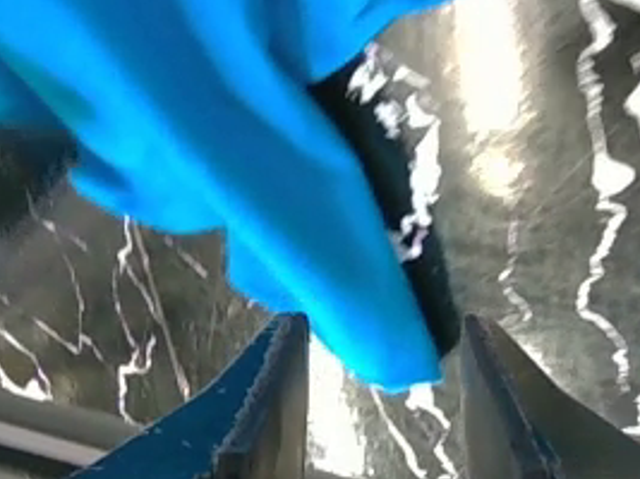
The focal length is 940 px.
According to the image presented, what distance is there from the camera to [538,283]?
20.0 cm

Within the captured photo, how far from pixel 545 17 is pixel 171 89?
2.77 inches

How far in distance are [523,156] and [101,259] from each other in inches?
5.26

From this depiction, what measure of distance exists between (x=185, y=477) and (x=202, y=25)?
109 mm

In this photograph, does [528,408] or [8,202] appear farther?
[8,202]

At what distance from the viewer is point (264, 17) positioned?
0.18 metres

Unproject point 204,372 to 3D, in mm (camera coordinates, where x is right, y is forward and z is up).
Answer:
(-32, 273, -38)

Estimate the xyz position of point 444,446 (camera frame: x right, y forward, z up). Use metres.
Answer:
(0.032, 0.241, -0.053)

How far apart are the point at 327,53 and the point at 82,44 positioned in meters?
0.04

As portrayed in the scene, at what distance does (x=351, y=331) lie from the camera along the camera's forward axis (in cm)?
20.5

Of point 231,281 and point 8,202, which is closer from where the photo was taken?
point 8,202

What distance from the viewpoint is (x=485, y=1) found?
0.17 m

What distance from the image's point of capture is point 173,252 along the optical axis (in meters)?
0.25

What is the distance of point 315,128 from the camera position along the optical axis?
18.9cm

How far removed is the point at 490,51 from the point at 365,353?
2.83 inches

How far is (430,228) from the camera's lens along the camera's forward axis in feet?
0.68

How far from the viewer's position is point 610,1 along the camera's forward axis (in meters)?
0.16

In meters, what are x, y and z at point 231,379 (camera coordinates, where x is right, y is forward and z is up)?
(-0.011, 0.116, -0.017)

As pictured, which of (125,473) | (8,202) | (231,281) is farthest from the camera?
(231,281)

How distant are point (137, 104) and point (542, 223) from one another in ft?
0.28

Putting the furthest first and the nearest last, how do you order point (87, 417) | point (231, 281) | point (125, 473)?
point (87, 417) > point (231, 281) > point (125, 473)

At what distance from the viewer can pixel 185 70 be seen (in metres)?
0.18
